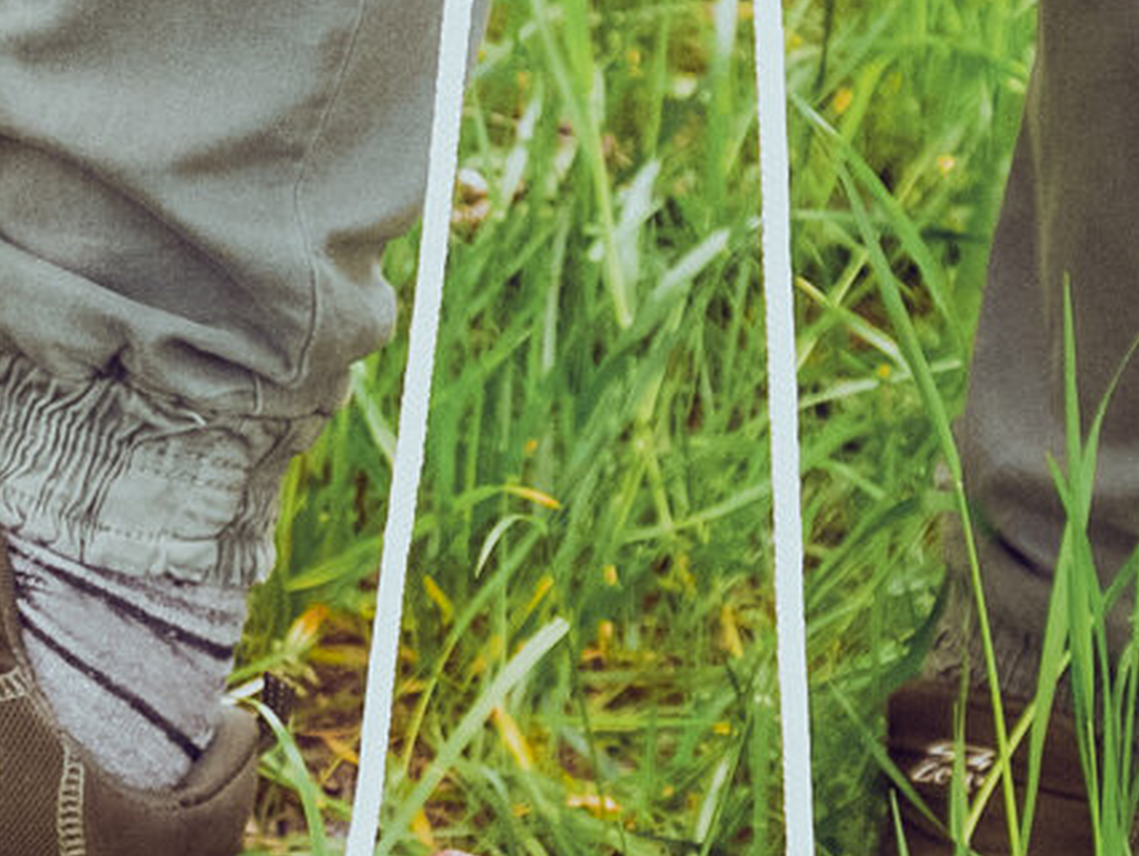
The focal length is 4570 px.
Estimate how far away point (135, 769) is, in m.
1.321
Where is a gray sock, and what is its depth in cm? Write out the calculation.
Position in the image: (127, 659)
Edges: (9, 536), (207, 742)
Size in the image = sqrt((207 - 9)^2 + (742 - 536)^2) = 286 px
Actual size ≈ 8.2 cm
Depth = focal length * actual size / size in the image = 4570 * 8.2 / 286 = 131.0 cm
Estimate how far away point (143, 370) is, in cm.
127.0
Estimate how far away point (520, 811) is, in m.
1.535
